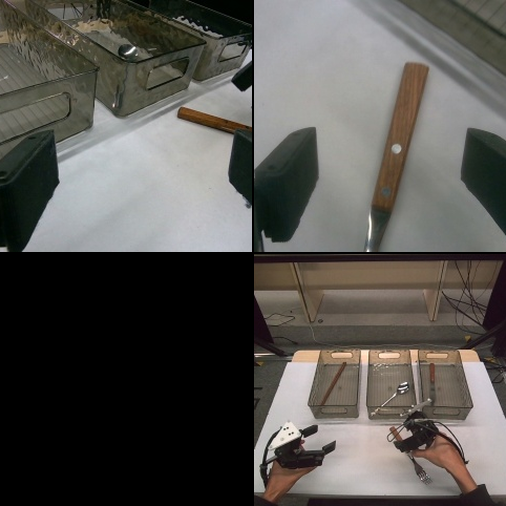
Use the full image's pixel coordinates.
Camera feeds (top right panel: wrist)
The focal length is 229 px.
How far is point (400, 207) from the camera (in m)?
0.145
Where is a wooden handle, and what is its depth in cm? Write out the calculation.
Position in the image: (401, 123)
Edges: (381, 210), (417, 63)
Size in pixels = √((417 − 381)² + (210 − 63)²) = 151 px
Actual size ≈ 9.7 cm
Depth = focal length × actual size / size in pixels = 229 × 9.7 / 151 = 14.7 cm
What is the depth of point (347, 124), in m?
0.161
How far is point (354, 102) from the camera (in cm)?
16.5
